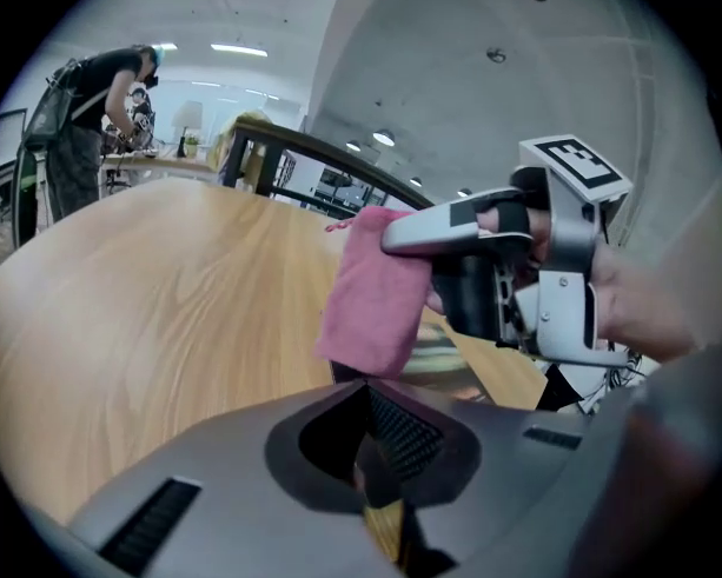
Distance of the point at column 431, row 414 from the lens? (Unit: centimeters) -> 6.2cm
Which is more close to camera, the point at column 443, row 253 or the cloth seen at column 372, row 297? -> the point at column 443, row 253
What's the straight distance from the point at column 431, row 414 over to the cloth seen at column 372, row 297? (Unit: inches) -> 3.7in
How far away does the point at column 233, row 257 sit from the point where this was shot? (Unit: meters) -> 0.220m
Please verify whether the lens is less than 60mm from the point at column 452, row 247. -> no
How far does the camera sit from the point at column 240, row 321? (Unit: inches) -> 5.9in
